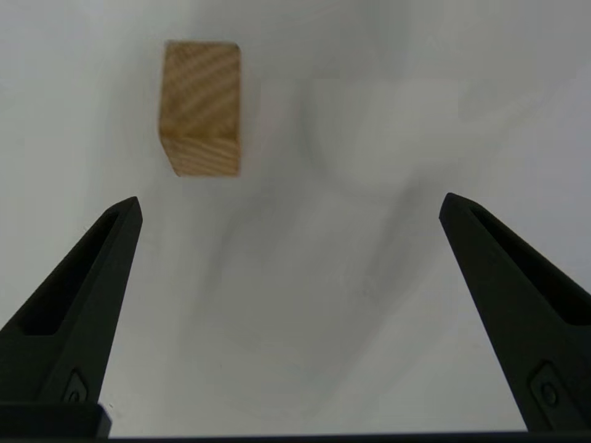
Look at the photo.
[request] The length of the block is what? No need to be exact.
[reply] Approx. 49 millimeters
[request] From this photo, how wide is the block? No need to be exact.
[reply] Approx. 26 millimeters
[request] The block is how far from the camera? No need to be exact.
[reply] Approx. 129 millimeters
